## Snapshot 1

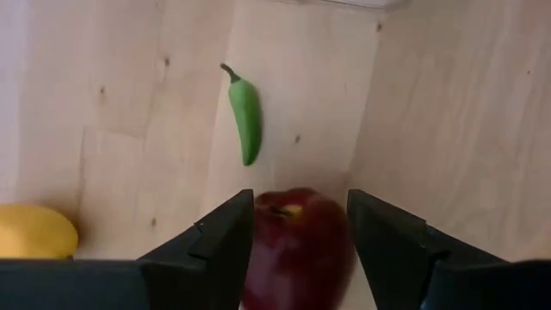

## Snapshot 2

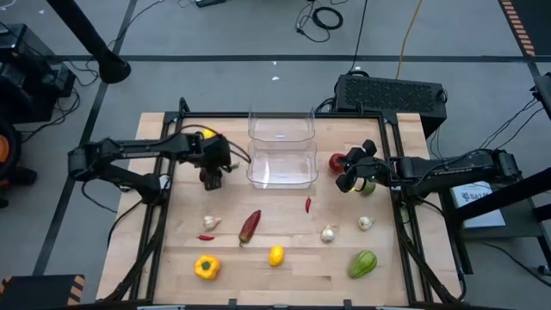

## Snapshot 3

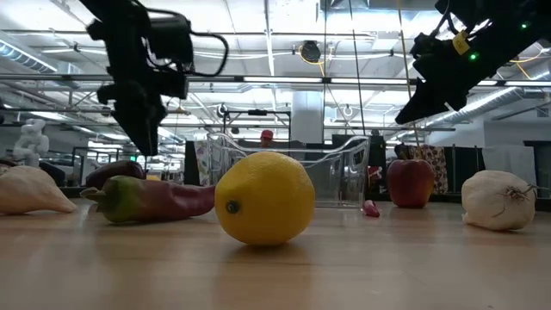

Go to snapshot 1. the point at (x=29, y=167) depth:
20.6 cm
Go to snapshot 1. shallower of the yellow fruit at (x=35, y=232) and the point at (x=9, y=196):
the yellow fruit at (x=35, y=232)
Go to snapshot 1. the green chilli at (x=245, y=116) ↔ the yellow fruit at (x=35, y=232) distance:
14.8 cm
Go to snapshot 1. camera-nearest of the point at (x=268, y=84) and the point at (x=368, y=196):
the point at (x=368, y=196)
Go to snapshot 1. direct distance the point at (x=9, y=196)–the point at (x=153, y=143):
12.5 cm
